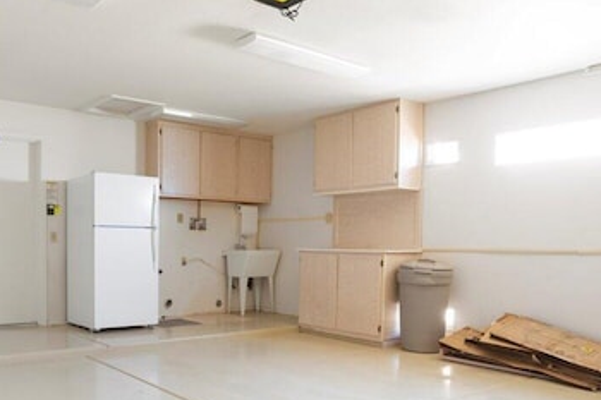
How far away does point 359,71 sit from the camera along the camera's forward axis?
15.3 feet

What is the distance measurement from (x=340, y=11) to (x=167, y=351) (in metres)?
3.28

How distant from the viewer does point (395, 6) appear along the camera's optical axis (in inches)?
137

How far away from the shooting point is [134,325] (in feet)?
17.5

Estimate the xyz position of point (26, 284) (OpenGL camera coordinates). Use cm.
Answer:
(-318, -98, -533)

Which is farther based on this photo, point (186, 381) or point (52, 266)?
point (52, 266)

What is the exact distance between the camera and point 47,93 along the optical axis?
505cm

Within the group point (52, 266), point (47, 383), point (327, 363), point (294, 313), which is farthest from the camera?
point (294, 313)

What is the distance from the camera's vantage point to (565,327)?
4789mm

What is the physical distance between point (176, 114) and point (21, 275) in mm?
2620

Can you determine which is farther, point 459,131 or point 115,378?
point 459,131

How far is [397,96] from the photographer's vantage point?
5.63 m

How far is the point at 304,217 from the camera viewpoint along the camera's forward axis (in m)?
6.94

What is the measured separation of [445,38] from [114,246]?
3.72 meters

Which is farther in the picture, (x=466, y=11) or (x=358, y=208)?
(x=358, y=208)

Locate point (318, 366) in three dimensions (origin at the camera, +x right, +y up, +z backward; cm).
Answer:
(13, -144, -432)

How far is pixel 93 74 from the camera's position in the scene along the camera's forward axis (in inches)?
178

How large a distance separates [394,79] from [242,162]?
2742mm

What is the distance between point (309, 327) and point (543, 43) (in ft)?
11.8

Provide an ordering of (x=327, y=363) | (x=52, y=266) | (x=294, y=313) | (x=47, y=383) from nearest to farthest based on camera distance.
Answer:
(x=47, y=383)
(x=327, y=363)
(x=52, y=266)
(x=294, y=313)

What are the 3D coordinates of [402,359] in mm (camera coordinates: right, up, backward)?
(905, -1486, -4777)

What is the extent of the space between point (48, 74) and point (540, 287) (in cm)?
496

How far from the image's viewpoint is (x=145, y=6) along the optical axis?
3.25 m
